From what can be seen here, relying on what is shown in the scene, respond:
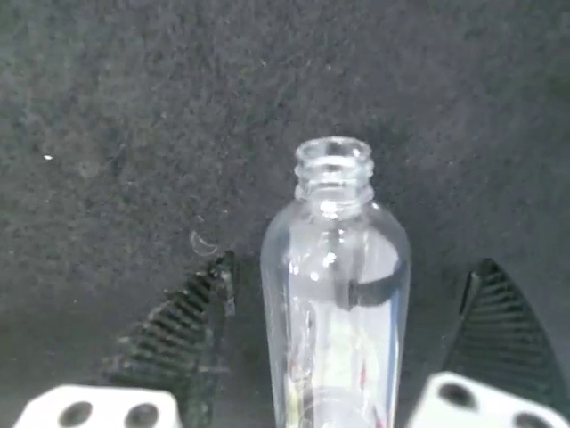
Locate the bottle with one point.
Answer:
(334, 303)

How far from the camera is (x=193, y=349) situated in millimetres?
92

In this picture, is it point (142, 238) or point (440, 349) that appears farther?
point (440, 349)

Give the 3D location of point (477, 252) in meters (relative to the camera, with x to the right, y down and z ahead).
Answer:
(0.067, 0.015, 0.138)

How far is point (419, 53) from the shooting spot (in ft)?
0.361

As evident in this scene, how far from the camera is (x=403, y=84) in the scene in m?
0.113

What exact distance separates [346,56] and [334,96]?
0.011 meters

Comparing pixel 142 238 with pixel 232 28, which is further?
pixel 142 238

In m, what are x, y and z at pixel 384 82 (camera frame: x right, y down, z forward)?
(0.029, -0.035, 0.113)

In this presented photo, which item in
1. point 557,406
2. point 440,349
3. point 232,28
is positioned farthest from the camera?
point 440,349

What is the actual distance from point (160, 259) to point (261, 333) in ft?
0.149

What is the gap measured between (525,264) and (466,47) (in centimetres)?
7.9

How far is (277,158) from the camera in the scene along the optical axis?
120mm

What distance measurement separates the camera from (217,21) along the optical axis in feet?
0.340

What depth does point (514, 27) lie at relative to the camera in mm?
109

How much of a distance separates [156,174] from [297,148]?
0.043m

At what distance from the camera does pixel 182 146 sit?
117 mm

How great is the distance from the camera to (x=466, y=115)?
11.8 cm
